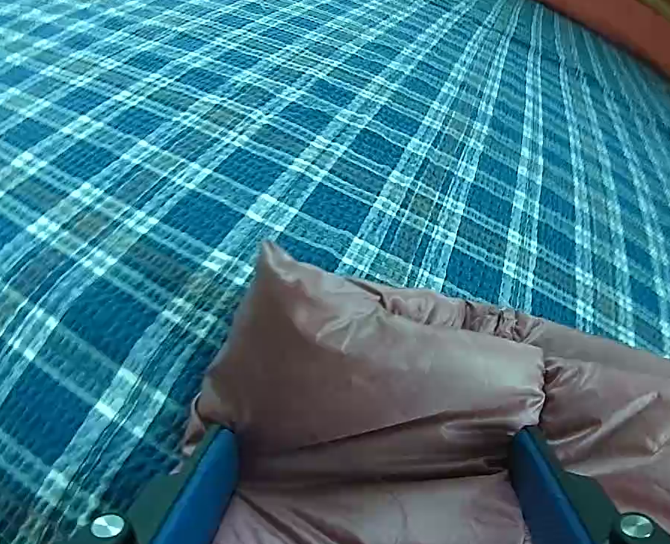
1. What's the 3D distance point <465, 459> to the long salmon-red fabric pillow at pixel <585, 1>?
102.1 centimetres.
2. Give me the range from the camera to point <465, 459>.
10.4 centimetres.
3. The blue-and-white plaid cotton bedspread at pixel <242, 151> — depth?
18.9 centimetres.
